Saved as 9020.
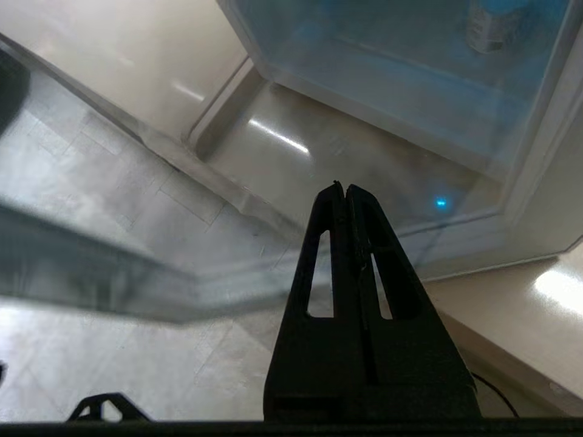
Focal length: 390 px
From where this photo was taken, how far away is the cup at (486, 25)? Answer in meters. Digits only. 0.338
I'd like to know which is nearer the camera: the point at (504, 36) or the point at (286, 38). point at (504, 36)
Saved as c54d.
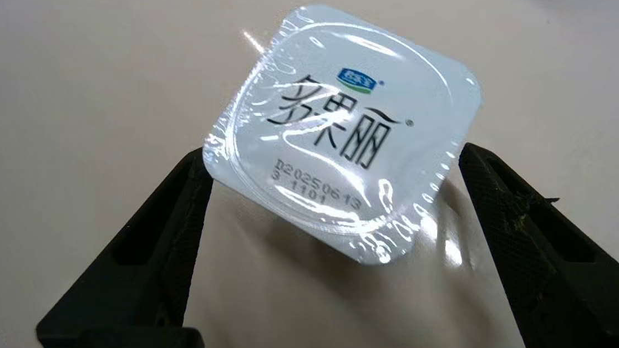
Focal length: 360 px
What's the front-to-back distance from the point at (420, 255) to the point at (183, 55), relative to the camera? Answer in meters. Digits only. 0.055
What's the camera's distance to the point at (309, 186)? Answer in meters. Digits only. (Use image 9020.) 0.449
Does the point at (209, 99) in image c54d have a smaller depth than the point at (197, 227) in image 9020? Yes.
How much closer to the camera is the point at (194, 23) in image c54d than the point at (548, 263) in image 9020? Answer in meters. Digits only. 0.126
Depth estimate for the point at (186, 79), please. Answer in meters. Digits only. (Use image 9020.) 0.576
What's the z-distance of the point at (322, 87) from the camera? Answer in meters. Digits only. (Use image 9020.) 0.427
